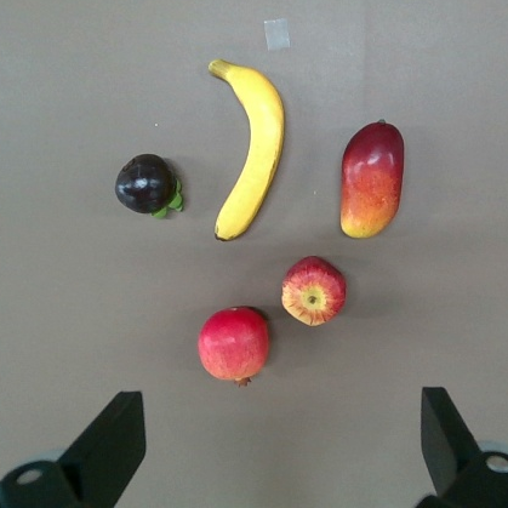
The pomegranate: which way does the apple have to move to get there, right or left? Return JSON. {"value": "left"}
Is the apple under 0.15 meters wide? Return JSON. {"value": true}
